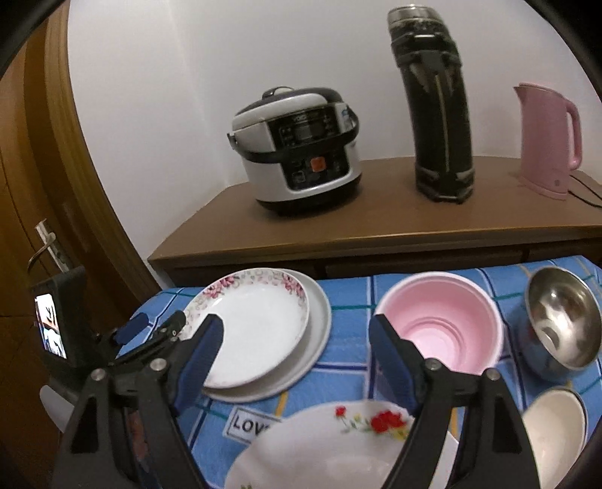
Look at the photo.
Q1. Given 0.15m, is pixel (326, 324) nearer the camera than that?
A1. No

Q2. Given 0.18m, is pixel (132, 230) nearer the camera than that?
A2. No

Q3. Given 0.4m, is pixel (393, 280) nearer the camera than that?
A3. Yes

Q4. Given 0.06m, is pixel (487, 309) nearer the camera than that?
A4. No

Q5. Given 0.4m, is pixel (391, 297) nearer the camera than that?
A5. Yes

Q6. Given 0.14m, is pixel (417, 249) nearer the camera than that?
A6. No

